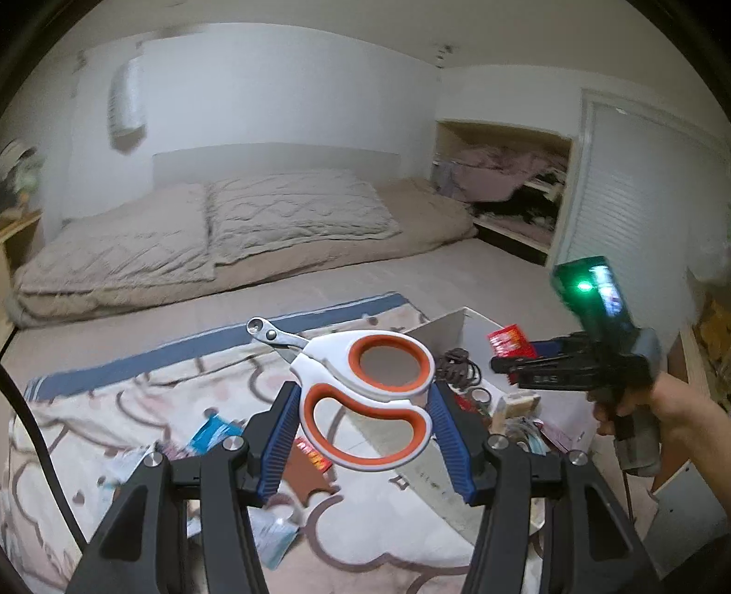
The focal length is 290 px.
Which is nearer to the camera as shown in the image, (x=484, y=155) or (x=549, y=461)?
(x=549, y=461)

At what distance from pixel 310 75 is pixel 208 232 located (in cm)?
86.7

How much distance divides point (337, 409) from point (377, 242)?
71.5 centimetres

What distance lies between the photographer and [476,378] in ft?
1.559

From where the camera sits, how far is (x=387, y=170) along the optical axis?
1.424 meters

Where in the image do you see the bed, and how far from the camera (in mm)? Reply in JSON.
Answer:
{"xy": [458, 276], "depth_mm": 967}

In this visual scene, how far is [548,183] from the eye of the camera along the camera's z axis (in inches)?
39.96

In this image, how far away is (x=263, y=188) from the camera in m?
0.912

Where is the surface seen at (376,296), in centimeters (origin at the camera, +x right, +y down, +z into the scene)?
(2.9, -0.1, 78.4)

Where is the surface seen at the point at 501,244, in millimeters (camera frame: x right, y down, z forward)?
(697, -277, 1341)

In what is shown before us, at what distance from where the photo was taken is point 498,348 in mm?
321

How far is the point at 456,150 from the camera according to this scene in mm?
1354

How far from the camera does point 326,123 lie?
115.3cm

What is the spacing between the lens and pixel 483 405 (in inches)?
15.92

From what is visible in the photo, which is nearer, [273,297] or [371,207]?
[273,297]

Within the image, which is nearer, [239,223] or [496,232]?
[239,223]

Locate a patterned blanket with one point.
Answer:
(110, 415)

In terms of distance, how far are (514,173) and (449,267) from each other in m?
0.599

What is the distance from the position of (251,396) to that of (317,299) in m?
0.366

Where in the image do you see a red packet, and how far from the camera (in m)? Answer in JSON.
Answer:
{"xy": [509, 341], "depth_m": 0.314}

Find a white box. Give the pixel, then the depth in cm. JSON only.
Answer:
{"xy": [449, 322], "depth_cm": 49.4}
